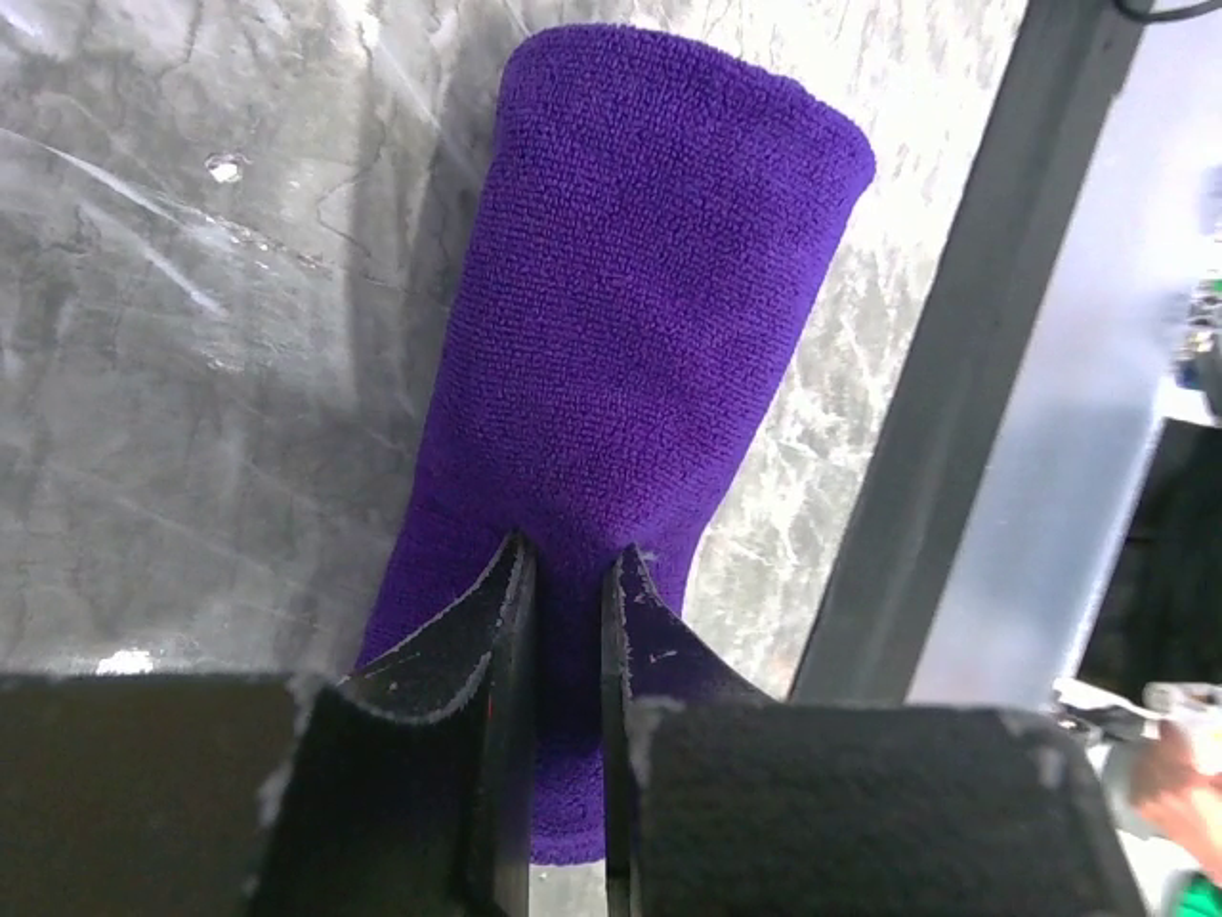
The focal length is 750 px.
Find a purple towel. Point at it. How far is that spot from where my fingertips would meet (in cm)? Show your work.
Where the fingertips would meet: at (578, 552), depth ~ 14.9 cm
Purple towel: at (673, 190), depth ~ 12.0 cm
Forward = object depth - fingertip depth = 12.0 - 14.9 = -2.9 cm
Right of the fingertips ~ 1.6 cm
Down from the fingertips ~ -6.1 cm
Total distance = sqrt(forward**2 + right**2 + down**2) = sqrt((-2.9)**2 + 1.6**2 + (-6.1)**2) = 6.9 cm
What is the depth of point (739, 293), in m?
0.126
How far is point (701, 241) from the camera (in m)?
0.122
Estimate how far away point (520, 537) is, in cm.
13.4
